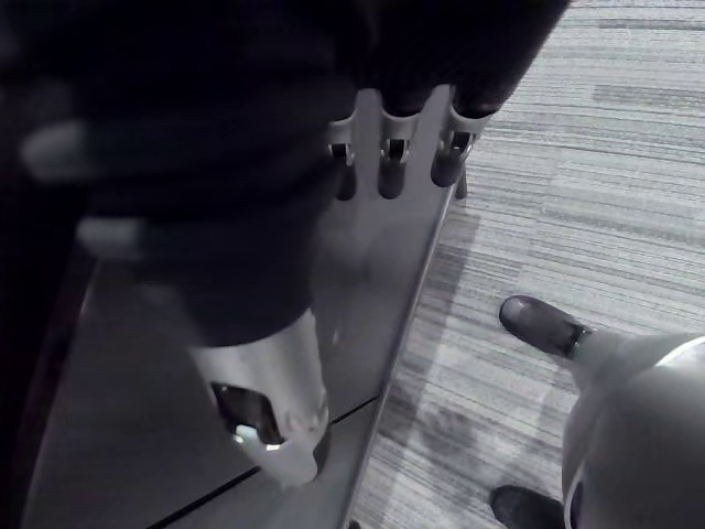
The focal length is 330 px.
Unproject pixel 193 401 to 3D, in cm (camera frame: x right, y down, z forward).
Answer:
(-5.5, 4.6, 11.9)

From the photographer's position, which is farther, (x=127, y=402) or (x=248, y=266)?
(x=127, y=402)

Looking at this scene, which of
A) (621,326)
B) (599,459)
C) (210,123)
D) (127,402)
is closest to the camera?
(210,123)

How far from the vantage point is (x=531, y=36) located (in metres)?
0.06

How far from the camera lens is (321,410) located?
7.3cm

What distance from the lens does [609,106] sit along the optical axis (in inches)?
21.44

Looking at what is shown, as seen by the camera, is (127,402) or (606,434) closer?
(127,402)

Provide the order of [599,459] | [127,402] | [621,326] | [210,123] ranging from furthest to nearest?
1. [621,326]
2. [599,459]
3. [127,402]
4. [210,123]

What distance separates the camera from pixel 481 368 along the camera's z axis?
57.0 centimetres

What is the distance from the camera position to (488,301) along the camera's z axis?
1.906 feet

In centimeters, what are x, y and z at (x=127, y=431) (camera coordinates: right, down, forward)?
(-6.5, 4.8, 9.9)

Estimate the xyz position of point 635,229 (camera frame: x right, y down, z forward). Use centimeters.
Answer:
(45.0, -6.7, 50.9)

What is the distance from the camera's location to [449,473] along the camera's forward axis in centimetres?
56.8

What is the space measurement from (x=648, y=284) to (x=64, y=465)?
671 mm

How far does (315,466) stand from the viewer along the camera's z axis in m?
0.08

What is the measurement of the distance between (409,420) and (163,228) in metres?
0.64

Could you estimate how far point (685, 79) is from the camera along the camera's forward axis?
502mm

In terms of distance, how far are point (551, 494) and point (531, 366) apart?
19.3 centimetres

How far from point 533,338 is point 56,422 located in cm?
58.1

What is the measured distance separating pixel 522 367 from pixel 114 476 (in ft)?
1.91

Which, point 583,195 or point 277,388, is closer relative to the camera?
point 277,388

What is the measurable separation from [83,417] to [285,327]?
0.07 meters

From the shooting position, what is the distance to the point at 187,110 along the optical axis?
4.3cm
